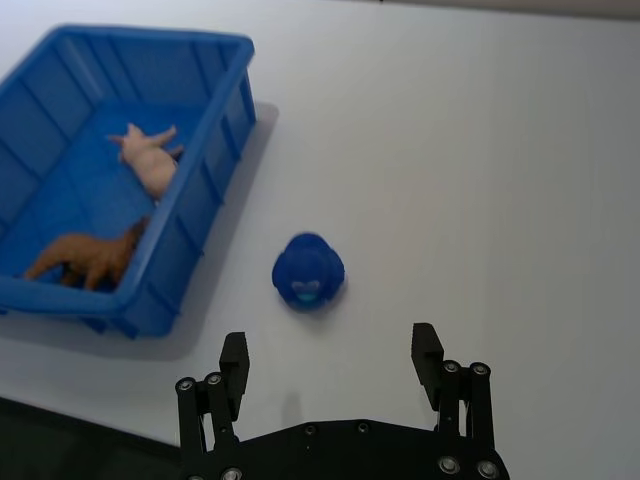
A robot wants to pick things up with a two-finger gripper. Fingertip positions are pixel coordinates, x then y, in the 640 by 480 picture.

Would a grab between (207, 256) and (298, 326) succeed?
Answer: No

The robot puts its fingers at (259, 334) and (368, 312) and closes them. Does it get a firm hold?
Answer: No

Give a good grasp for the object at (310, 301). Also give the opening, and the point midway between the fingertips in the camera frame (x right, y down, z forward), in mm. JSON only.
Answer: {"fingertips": [[256, 283], [358, 268]], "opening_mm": 69, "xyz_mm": [-7, 24, 264]}

